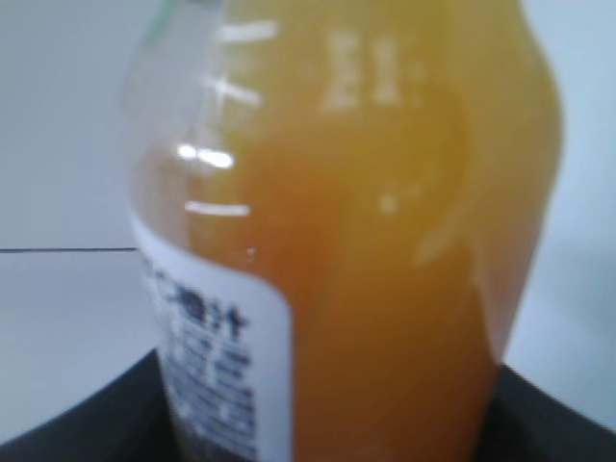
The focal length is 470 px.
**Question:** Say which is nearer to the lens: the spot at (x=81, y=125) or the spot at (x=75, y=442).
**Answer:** the spot at (x=75, y=442)

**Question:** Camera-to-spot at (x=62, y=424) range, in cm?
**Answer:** 7.0 cm

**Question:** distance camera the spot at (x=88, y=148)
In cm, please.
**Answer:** 32.6 cm

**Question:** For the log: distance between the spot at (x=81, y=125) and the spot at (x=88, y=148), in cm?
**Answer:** 1.6 cm

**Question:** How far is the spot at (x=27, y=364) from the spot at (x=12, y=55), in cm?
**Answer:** 20.3 cm

